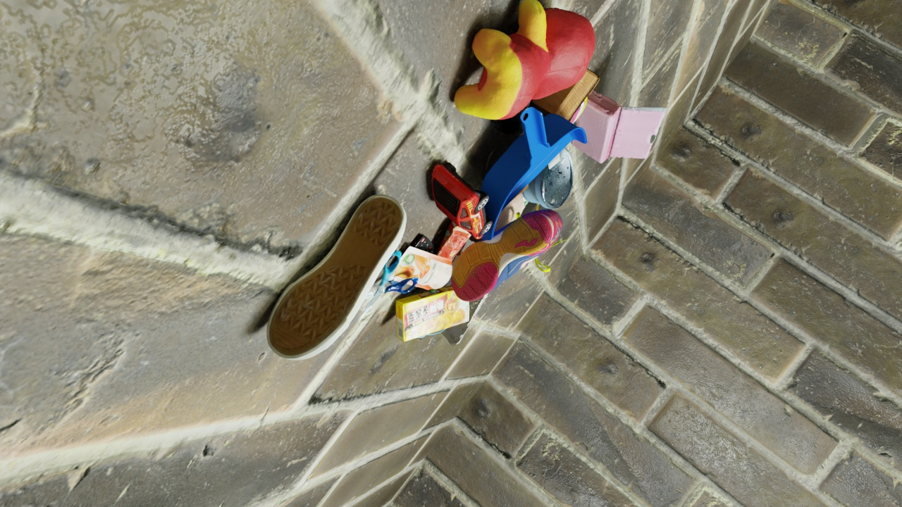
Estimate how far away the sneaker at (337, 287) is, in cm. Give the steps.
Edges: (403, 208), (276, 354)
Physical size across the line of sight ≈ 24.1 cm
Size in the image = √((403 − 276)² + (354 − 208)²) = 194 px
Focal length ≈ 650 px
Depth = focal length × physical size / size in the image = 650 × 24.1 / 194 = 80.7 cm
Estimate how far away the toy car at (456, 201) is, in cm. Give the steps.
Edges: (429, 174), (490, 228)
Physical size across the line of sight ≈ 12.3 cm
Size in the image = √((490 − 429)² + (228 − 174)²) = 81 px
Depth = focal length × physical size / size in the image = 650 × 12.3 / 81 = 98.7 cm
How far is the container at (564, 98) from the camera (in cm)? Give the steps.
Edges: (539, 109), (598, 76)
Physical size across the line of sight ≈ 11.3 cm
Size in the image = √((598 − 539)² + (109 − 76)²) = 68 px
Depth = focal length × physical size / size in the image = 650 × 11.3 / 68 = 108.0 cm
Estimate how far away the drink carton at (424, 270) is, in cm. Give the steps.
Edges: (398, 262), (449, 280)
Physical size across the line of sight ≈ 8.9 cm
Size in the image = √((449 − 398)² + (280 − 262)²) = 54 px
Depth = focal length × physical size / size in the image = 650 × 8.9 / 54 = 107.1 cm
